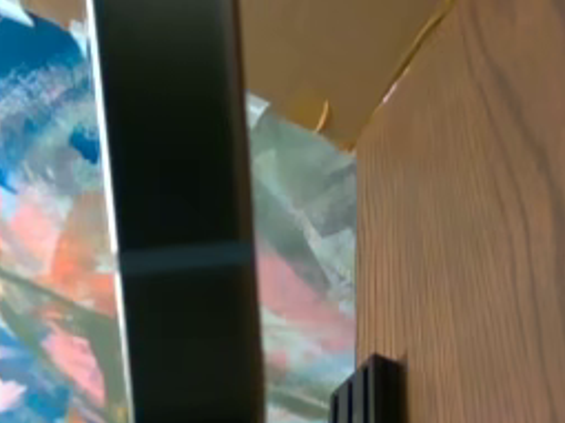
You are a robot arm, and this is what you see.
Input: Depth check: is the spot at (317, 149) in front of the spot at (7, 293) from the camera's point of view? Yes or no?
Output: yes
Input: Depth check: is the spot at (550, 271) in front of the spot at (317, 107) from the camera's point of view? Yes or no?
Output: yes
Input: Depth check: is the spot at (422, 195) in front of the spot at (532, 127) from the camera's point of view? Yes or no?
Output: no
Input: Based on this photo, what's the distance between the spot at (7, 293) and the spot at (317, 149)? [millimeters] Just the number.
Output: 541
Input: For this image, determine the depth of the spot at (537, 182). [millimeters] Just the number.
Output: 464
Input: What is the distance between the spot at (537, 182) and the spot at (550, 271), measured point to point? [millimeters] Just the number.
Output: 69
